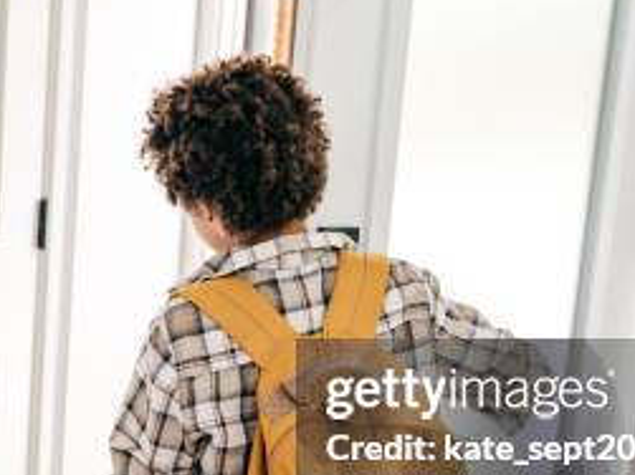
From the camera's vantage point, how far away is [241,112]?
1068 millimetres

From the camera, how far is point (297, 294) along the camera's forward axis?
1045 mm

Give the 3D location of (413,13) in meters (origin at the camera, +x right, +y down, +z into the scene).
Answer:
(0.13, -0.31, 1.42)

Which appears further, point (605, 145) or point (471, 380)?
point (605, 145)

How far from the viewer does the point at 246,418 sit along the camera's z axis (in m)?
1.04

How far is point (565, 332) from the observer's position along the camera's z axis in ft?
6.37

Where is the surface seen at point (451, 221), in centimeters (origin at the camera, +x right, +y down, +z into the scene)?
(20, -3, 161)

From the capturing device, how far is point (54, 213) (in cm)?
160

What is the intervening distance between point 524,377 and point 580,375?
2.67ft

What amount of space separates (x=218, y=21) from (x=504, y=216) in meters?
0.76

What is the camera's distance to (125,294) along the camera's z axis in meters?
1.96

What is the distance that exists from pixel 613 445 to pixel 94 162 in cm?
112

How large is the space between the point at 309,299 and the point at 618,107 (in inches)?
40.4

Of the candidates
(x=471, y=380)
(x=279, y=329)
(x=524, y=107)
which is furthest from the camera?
(x=524, y=107)

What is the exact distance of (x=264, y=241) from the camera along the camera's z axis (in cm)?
111

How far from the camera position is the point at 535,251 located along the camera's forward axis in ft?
5.98

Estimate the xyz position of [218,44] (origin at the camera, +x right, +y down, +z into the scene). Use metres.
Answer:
(-0.21, -0.41, 2.14)

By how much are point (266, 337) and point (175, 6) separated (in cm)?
117

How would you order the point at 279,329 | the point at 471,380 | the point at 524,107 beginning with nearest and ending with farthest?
the point at 279,329, the point at 471,380, the point at 524,107

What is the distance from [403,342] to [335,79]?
0.34 meters

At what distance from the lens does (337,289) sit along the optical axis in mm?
1055

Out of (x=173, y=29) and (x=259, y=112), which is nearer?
(x=259, y=112)
